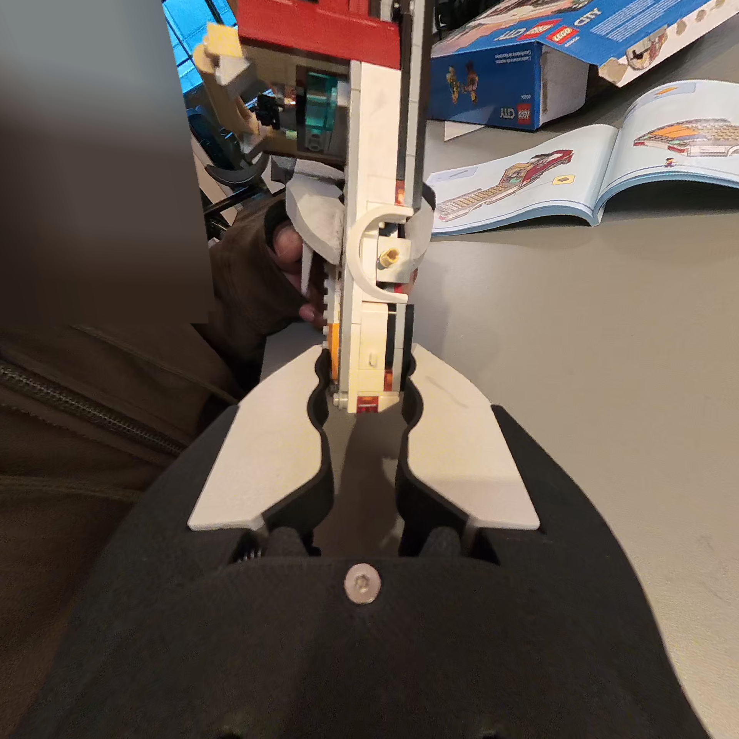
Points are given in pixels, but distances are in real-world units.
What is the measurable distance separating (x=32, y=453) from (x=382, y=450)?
174 millimetres

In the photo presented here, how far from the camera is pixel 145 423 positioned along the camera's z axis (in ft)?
0.62

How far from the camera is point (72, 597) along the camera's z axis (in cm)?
14.2

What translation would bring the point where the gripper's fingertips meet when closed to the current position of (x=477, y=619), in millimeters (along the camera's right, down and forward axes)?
(17, 45, -99)

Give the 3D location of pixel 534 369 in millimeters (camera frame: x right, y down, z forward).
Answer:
(99, 0, 186)

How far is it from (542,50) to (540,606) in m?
0.45

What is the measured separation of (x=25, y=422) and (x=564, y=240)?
348 mm

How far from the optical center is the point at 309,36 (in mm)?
92

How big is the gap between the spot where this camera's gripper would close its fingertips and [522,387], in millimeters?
101

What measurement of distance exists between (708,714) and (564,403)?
0.374ft

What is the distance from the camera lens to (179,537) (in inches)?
2.37

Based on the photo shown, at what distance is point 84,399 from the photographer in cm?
16.4

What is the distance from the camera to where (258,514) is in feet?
0.21

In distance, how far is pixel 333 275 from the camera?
0.15 meters

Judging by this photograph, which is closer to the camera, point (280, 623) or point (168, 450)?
point (280, 623)

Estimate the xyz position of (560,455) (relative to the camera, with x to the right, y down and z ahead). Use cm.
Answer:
(9.5, 4.3, 15.4)

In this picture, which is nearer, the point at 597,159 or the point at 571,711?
the point at 571,711

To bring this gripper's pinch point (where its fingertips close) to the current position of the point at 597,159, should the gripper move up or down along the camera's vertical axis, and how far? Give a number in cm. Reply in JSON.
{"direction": "up", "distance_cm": 16.2}

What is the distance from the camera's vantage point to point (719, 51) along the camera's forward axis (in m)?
0.30

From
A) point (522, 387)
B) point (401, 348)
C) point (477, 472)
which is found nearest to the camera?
point (477, 472)

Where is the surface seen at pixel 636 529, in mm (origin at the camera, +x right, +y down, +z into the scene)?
(110, 66, 128)

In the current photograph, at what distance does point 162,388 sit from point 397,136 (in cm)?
21.1

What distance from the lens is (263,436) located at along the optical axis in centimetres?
8.3

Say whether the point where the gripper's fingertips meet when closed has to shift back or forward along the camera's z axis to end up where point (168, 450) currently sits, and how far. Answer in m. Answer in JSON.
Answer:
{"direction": "forward", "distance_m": 0.058}

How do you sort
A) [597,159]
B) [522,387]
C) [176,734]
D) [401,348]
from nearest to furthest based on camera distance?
[176,734], [401,348], [522,387], [597,159]

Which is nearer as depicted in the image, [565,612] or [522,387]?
[565,612]

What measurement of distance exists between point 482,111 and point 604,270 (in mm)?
328
